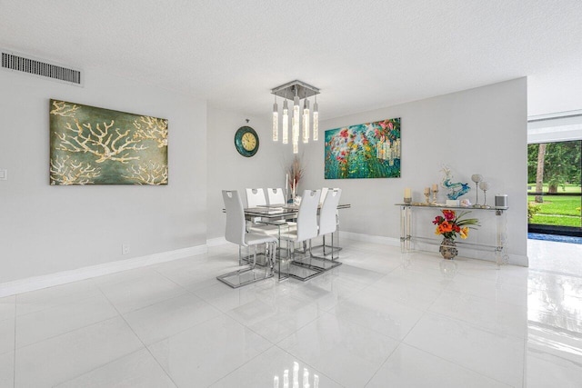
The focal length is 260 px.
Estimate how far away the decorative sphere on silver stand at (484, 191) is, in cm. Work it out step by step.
Edge pixels: (484, 181), (484, 207)
Real span ≈ 36.6 cm
Apparent span = 207 - 181 = 26 px
Depth = focal length · real span / apparent span = 260 · 36.6 / 26 = 366.0 cm
